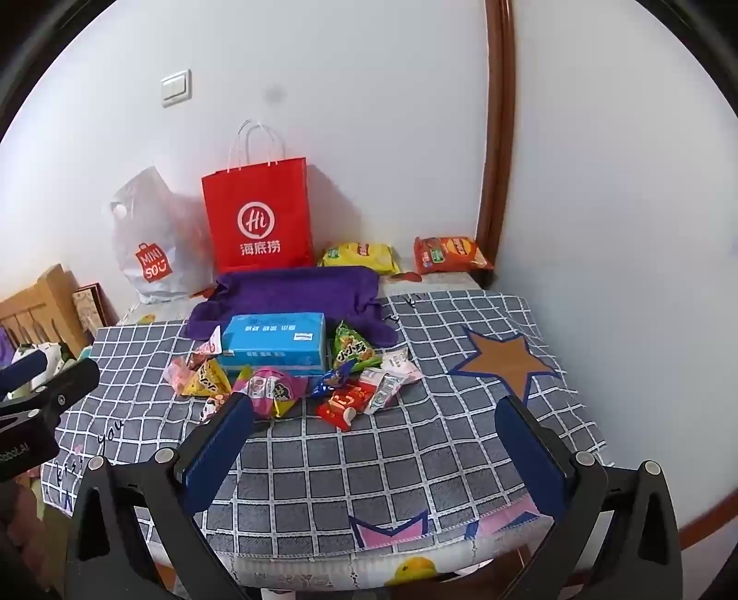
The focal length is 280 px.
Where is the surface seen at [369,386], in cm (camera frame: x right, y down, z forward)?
(-0.6, 9.3, 36.0)

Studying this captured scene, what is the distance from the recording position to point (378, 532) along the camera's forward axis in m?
0.221

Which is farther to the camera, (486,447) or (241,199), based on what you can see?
(241,199)

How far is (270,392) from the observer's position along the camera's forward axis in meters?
0.302

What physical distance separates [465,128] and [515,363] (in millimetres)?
572

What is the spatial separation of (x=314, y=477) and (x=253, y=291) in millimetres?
439

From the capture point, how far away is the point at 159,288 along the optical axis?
540 millimetres

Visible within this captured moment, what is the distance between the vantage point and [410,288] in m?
0.611

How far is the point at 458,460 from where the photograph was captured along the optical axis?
10.95 inches

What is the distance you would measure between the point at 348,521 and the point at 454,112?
0.804 metres

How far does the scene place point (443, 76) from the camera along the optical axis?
491 millimetres

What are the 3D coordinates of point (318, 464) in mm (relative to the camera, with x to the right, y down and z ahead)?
(-63, 168, 283)

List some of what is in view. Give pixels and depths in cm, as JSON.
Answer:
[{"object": "red paper bag", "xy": [258, 217], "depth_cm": 54.5}, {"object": "purple towel", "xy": [295, 295], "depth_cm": 57.4}, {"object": "yellow chip bag", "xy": [360, 256], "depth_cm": 65.6}, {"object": "orange chip bag", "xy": [449, 254], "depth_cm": 68.4}, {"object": "blue box", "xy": [274, 344], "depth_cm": 37.2}, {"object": "white Miniso plastic bag", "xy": [152, 244], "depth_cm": 47.5}]

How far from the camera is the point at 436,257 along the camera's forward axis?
2.226 feet

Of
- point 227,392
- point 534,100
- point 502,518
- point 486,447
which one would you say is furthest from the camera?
point 534,100

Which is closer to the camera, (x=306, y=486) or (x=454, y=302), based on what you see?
(x=306, y=486)

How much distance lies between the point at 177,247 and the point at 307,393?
1.468 feet

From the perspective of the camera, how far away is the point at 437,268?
26.64 inches
